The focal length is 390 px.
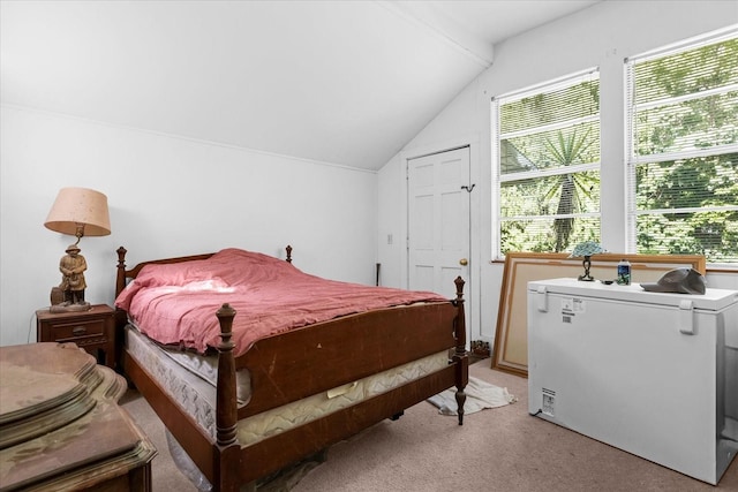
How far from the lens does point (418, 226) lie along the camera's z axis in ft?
14.9

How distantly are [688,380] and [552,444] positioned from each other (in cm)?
75

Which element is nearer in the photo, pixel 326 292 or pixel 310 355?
pixel 310 355

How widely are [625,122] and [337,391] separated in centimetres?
302

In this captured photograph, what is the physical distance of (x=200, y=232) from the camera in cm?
357

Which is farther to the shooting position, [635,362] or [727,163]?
[727,163]

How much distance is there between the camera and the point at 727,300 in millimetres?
1921

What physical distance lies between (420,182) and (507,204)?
3.49ft

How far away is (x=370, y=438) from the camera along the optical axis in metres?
2.26

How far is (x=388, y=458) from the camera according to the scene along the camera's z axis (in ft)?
6.72

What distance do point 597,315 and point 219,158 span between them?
333 cm

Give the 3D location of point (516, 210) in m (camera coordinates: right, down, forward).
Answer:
(1.43, -0.35, 3.81)

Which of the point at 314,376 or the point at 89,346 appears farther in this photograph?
the point at 89,346

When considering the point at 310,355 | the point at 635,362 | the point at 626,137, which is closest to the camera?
the point at 310,355

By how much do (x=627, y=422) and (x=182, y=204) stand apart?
3.59 meters

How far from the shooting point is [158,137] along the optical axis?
3.36 meters

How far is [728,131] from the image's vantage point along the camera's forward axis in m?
2.68

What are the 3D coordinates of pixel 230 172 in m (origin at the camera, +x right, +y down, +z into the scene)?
(-1.34, -0.71, 3.77)

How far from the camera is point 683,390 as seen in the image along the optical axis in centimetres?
191

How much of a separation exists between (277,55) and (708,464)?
3677 millimetres

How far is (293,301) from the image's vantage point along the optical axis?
2.22 meters

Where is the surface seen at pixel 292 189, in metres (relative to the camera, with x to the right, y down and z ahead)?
(-0.83, -0.61, 4.23)

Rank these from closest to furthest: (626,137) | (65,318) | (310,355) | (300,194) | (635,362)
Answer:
(310,355) < (635,362) < (65,318) < (626,137) < (300,194)
